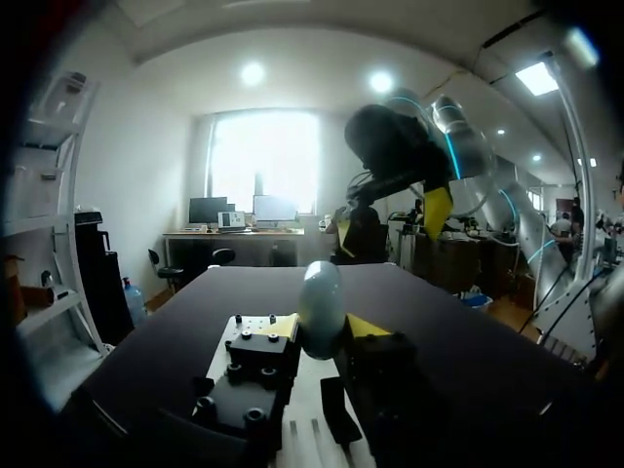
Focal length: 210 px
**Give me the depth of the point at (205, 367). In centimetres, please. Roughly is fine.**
About 19 cm from the camera.

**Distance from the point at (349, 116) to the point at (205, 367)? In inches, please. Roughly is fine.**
128 in or so.

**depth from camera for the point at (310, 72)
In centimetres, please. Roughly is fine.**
That's 174 cm.

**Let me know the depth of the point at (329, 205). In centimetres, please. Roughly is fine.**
Its depth is about 286 cm.

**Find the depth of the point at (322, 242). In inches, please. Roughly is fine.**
Close to 110 in.

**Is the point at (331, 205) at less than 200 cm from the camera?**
No

